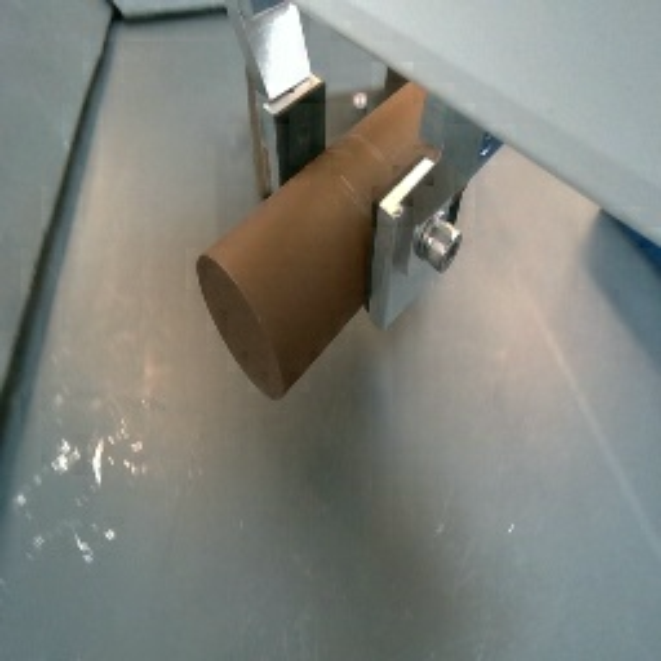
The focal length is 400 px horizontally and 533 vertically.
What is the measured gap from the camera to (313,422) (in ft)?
0.57

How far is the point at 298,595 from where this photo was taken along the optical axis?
14.1cm

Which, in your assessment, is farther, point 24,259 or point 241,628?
point 24,259

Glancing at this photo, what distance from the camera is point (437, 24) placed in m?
0.07

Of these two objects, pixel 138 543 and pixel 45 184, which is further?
pixel 45 184

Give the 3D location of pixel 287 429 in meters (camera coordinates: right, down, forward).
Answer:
(-0.015, 0.032, 0.171)

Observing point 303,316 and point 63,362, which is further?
point 63,362

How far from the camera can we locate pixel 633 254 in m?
0.22

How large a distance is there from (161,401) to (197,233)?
0.08 m

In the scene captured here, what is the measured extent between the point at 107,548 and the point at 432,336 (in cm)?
15.2

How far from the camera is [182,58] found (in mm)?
337

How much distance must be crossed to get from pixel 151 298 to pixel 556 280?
0.697ft

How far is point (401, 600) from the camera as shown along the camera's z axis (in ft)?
0.46

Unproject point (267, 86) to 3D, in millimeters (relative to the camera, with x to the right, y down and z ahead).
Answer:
(-19, -63, 137)

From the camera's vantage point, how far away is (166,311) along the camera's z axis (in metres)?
0.20

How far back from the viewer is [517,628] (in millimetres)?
135

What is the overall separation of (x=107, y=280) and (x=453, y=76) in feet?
0.66

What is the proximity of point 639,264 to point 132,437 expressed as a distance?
0.26m

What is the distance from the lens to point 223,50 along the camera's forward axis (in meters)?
0.34

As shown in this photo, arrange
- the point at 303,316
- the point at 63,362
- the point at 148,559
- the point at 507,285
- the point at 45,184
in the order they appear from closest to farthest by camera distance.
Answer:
1. the point at 303,316
2. the point at 148,559
3. the point at 63,362
4. the point at 507,285
5. the point at 45,184

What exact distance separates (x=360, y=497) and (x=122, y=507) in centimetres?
9.3

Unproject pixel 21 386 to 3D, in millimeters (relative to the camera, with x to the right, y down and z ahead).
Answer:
(-139, 19, 184)

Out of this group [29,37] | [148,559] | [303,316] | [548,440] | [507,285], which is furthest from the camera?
[29,37]
